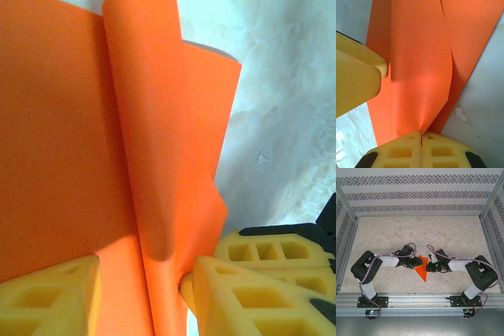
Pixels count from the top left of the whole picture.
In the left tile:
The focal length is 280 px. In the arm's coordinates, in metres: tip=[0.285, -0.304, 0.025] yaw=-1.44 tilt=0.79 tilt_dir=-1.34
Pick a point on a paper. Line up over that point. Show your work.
Paper: pixel (41, 149)
Spot straight below the gripper: (135, 262)
Gap right in the image ≈ -0.025 m
Gap up in the image ≈ 0.045 m
Image right, in the arm's axes = (cos(yaw), sin(yaw)) = (cos(-1.44), sin(-1.44)) = (0.130, -0.991)
Image up, in the arm's axes = (-sin(yaw), cos(yaw)) = (0.991, 0.130)
Move = gap right × image right + gap up × image up = -0.025 × (0.130, -0.991) + 0.045 × (0.991, 0.130) = (0.041, 0.031) m
Target = tip + move = (0.285, -0.304) + (0.041, 0.031) = (0.326, -0.273) m
Length of the move = √(0.041² + 0.031²) = 0.051 m
Already lined up (within 0.02 m)? 0.051 ≥ 0.02, so no
